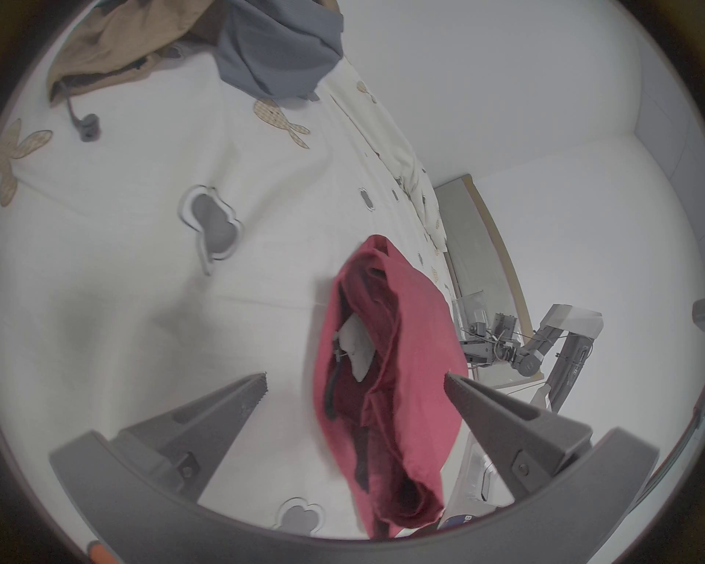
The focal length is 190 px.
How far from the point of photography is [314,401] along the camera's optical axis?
114 millimetres

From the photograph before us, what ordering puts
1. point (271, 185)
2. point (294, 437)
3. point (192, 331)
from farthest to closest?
point (271, 185), point (294, 437), point (192, 331)

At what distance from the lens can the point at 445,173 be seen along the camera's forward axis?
4.024ft

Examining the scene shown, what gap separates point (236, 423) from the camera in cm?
6.1

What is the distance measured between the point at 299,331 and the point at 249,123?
0.181m

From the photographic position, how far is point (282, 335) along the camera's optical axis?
0.365ft

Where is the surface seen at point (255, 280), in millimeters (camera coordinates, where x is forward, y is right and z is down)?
(103, -56, -2)

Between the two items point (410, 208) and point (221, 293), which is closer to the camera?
point (221, 293)

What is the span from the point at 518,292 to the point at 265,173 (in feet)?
4.454

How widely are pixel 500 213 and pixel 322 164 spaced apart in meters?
1.517

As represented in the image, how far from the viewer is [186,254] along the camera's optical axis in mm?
70

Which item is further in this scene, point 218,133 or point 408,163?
point 408,163

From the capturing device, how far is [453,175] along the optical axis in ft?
4.082

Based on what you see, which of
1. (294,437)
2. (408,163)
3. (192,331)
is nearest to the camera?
(192,331)

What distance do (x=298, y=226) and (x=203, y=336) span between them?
0.343 ft

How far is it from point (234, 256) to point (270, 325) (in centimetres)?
4.4

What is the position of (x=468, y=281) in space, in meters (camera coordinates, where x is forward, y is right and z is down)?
(1.087, 0.728, -0.018)

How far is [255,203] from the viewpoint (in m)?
0.113

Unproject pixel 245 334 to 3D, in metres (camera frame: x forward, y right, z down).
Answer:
(0.091, -0.056, 0.027)

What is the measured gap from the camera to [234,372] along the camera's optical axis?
0.080m

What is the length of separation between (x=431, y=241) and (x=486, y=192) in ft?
3.236

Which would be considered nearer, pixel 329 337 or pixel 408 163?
pixel 329 337

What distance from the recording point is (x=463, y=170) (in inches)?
47.03
